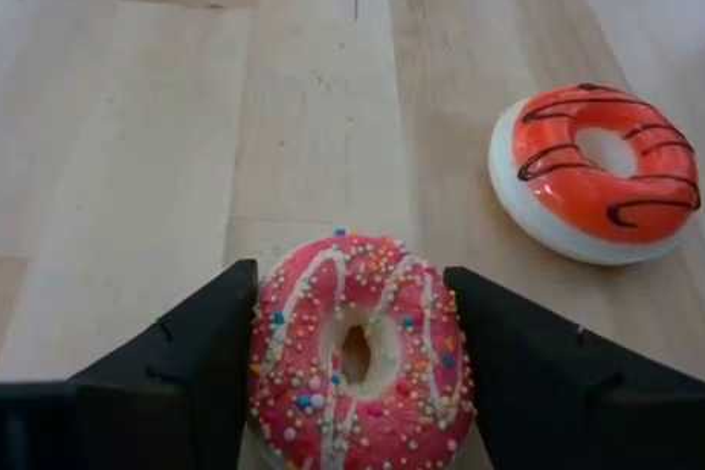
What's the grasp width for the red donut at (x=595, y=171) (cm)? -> Around 4.8 centimetres
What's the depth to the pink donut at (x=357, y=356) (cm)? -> Around 9.5 centimetres
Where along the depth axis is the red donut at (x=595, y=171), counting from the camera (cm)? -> Around 11.2 centimetres
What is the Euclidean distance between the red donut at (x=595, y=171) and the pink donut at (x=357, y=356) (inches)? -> Around 2.7 inches
